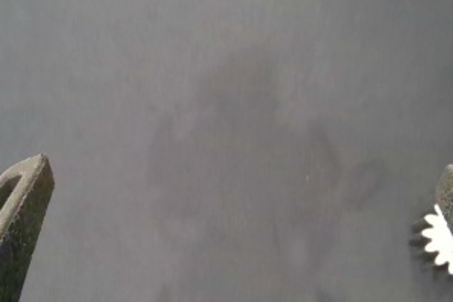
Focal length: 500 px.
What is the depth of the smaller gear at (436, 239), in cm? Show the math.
Physical size ≈ 4.4 cm
Opposite edges: (426, 215), (452, 274)
Size in the image = √((452 - 426)² + (274 - 215)²) = 64 px
Depth = focal length × physical size / size in the image = 500 × 4.4 / 64 = 34.4 cm
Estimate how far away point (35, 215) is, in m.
0.11
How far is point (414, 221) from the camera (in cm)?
34.4
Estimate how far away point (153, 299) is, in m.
0.35
